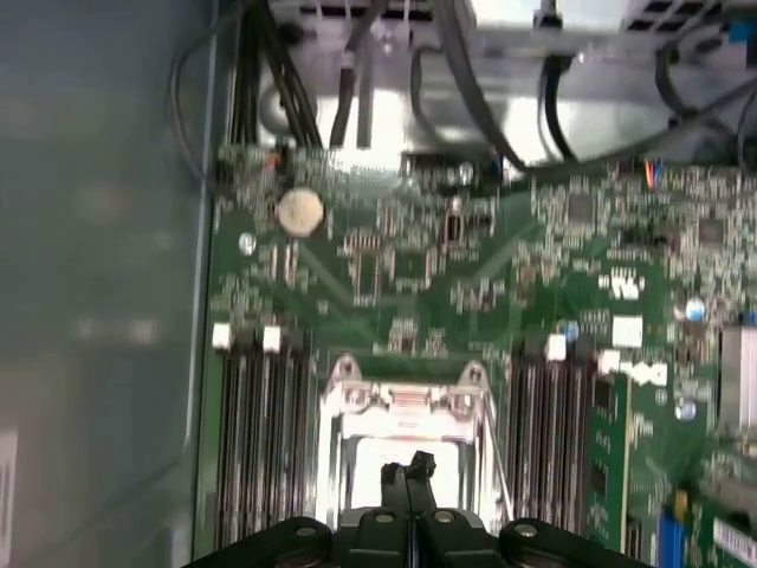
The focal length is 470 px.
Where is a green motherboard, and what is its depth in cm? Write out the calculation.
Pixel: (595, 295)
Endpoints: (205, 351), (739, 364)
Span in the image = √((739 − 205)² + (364 − 351)²) = 534 px
Physical span ≈ 22.9 cm
Distance from the camera = focal length × physical span ÷ span in the image = 470 × 22.9 ÷ 534 = 20.2 cm
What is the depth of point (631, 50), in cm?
22.4
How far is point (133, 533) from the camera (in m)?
0.159
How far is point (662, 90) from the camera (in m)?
0.197
